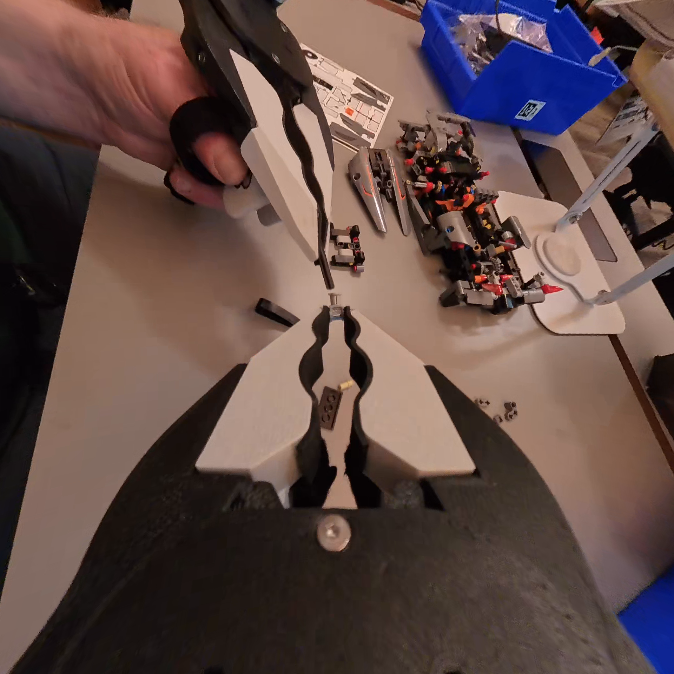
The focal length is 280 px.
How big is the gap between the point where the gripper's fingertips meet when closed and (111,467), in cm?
17.2

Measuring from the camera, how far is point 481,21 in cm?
46.0

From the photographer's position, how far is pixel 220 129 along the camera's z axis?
147 millimetres

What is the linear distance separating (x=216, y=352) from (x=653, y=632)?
0.392m

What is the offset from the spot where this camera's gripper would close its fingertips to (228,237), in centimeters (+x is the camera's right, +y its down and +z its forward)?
(-10.0, -7.6, 10.7)

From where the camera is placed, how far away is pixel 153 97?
6.12 inches

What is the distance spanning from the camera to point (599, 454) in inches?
11.77

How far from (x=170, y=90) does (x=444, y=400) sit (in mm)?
204

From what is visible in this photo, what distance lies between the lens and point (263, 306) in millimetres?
228

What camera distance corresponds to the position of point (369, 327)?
11.4cm

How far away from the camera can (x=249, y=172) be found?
0.523 ft

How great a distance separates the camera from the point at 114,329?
0.204 m

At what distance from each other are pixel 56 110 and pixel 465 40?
58.4 cm

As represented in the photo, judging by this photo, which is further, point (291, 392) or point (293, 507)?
point (293, 507)

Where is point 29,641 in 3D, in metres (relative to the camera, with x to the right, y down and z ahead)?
(-0.154, 0.152, 0.141)

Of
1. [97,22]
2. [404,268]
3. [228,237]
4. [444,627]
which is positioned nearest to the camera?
[444,627]

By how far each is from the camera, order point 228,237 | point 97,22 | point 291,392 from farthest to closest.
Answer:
point 228,237, point 97,22, point 291,392

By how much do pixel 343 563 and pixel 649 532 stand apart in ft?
1.379

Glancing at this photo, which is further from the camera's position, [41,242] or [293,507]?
[41,242]

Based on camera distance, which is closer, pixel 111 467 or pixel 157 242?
pixel 111 467

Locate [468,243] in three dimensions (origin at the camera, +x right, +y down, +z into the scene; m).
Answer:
(0.133, -0.095, 0.285)

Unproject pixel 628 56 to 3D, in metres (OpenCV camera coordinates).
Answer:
(1.534, -1.475, 1.486)

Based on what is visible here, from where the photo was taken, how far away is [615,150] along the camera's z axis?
2320 mm

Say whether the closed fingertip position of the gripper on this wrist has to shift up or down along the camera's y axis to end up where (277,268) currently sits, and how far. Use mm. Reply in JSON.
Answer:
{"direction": "up", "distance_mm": 49}

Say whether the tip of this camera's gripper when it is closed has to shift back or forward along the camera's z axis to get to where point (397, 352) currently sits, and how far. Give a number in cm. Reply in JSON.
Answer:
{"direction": "back", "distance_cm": 5.2}

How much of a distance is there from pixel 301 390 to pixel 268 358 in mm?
20

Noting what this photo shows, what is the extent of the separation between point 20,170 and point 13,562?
0.342m
